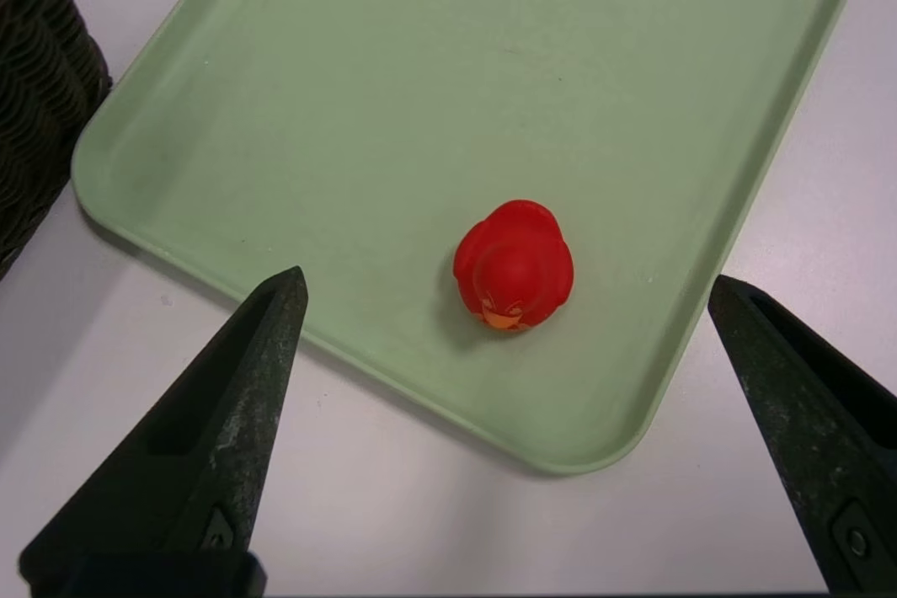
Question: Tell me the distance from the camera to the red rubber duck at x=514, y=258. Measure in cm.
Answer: 18.8

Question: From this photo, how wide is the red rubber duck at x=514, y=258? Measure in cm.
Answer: 4.4

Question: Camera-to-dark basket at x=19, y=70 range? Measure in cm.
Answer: 18.7

